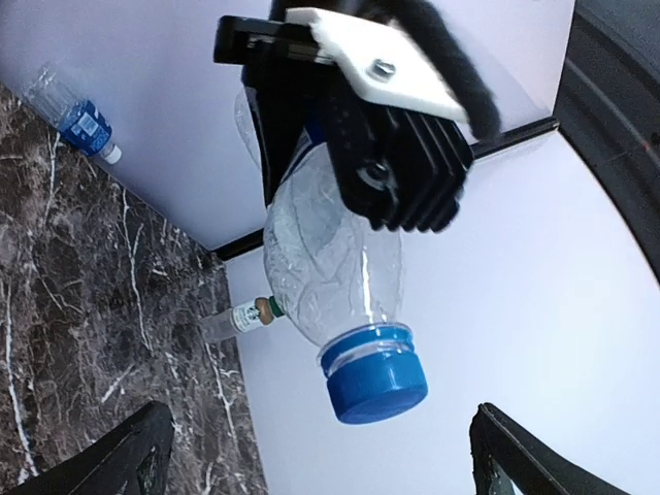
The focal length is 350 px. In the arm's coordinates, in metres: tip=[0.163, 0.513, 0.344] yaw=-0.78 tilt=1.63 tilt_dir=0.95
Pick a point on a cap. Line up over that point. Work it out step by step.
Cap: pixel (373, 376)
Spot straight below the gripper: (321, 427)
Error right in the picture ≈ -0.011 m (measured parallel to the ground, though from here the point appears right of the landing spot)
Error up in the picture ≈ 0.002 m
Picture right, in the arm's axes = (cos(yaw), sin(yaw)) = (cos(-0.78), sin(-0.78)) = (0.711, -0.703)
Picture up, in the arm's axes = (-sin(yaw), cos(yaw)) = (0.703, 0.711)
Move = error right * picture right + error up * picture up = -0.011 * (0.711, -0.703) + 0.002 * (0.703, 0.711) = (-0.006, 0.009) m
New position = tip + move = (0.163, 0.513) + (-0.006, 0.009) = (0.157, 0.522) m
Distance to move = sqrt((-0.006)^2 + 0.009^2) = 0.011 m
Lined up to begin with (within 0.02 m)? 0.011 < 0.02, so yes
